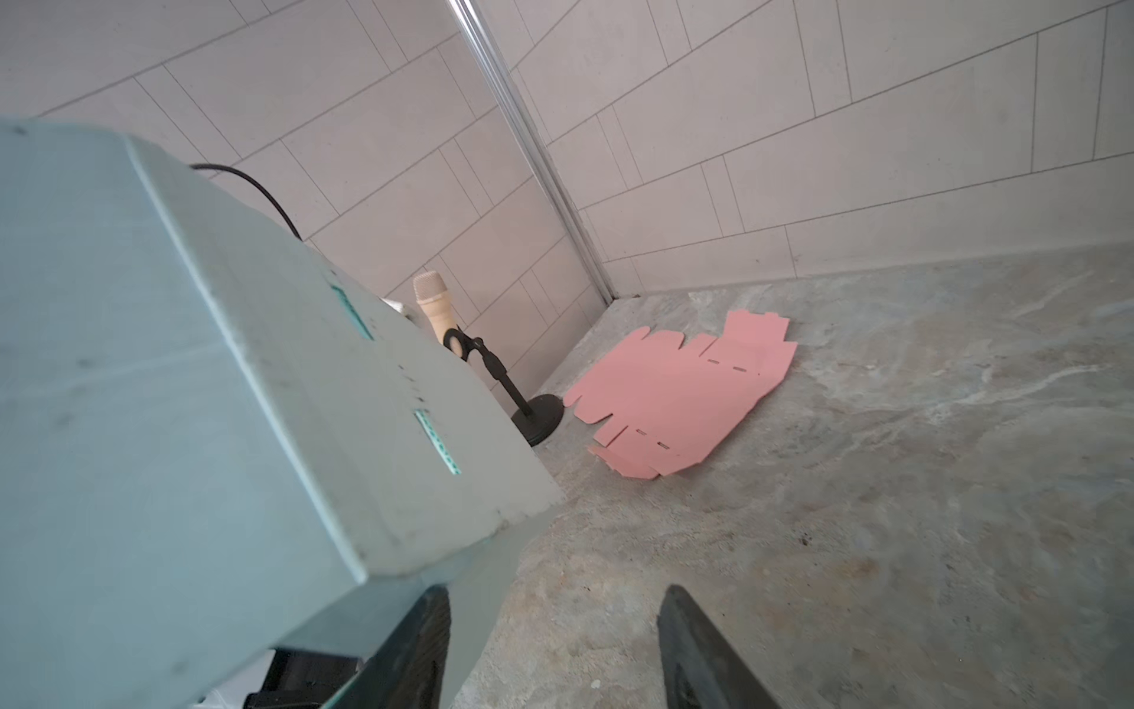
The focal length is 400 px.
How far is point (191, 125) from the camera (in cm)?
53.2
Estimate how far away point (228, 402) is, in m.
0.08
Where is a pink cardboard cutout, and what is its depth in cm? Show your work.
Position in the image: (675, 394)
Endpoints: (602, 458), (749, 312)
Span in pixels = sqrt((749 - 602)^2 + (458 - 312)^2) = 207 px
True span ≈ 28.7 cm
Depth = focal length * true span / span in pixels = 400 * 28.7 / 207 = 55.5 cm
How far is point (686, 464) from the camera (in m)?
0.46
